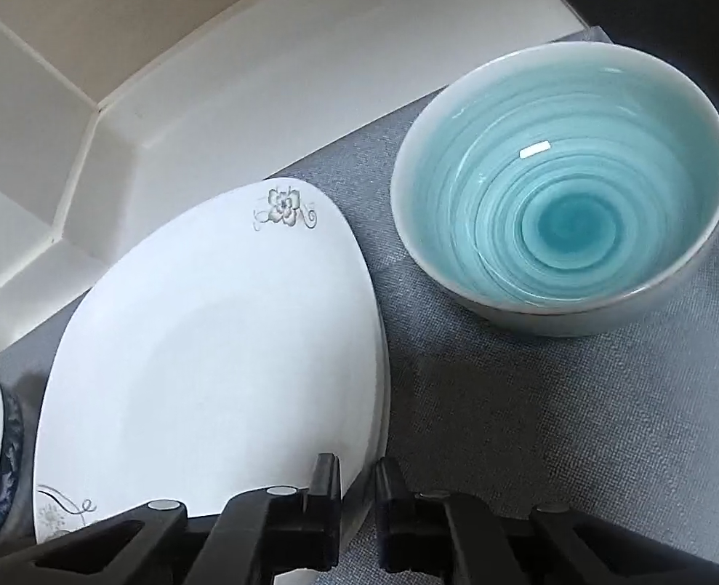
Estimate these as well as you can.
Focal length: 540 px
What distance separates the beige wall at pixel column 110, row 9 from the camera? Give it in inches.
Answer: 13.7 inches
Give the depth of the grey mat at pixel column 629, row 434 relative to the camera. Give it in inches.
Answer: 6.3 inches
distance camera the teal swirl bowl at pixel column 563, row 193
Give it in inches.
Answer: 8.3 inches
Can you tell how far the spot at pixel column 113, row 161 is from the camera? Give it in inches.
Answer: 16.3 inches
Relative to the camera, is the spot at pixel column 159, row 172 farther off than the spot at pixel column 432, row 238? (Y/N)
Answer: Y
